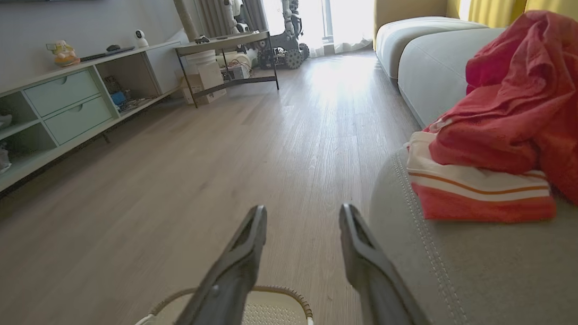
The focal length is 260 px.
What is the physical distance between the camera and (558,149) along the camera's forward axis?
0.21m

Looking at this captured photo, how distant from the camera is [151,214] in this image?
1034 millimetres

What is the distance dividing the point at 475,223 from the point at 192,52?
7.411ft

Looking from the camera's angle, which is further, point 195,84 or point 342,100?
point 195,84

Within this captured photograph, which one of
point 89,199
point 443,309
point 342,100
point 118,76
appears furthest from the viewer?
point 118,76

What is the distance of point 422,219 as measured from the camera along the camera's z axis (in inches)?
12.00

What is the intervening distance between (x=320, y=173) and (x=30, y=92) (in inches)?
57.27

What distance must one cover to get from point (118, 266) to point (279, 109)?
4.433 feet

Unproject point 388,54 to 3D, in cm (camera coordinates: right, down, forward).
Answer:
(66.2, -71.7, 174.3)

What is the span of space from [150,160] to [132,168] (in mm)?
98

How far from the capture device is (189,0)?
3.15m

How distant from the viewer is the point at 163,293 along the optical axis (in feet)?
2.27

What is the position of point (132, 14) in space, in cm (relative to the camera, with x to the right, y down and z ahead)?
(-137.5, -130.2, 236.9)

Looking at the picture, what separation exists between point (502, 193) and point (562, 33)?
14.7 centimetres

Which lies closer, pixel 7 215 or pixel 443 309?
pixel 443 309

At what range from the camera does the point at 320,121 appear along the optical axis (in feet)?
5.11

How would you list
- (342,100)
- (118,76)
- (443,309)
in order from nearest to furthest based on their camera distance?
1. (443,309)
2. (342,100)
3. (118,76)

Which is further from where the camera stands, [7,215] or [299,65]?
[299,65]

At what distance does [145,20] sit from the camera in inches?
99.17

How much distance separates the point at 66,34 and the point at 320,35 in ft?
9.23

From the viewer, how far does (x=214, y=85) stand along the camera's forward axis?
96.07 inches

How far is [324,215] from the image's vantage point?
2.751 ft

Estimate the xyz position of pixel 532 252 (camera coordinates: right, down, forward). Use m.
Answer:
(0.216, 0.080, 0.218)
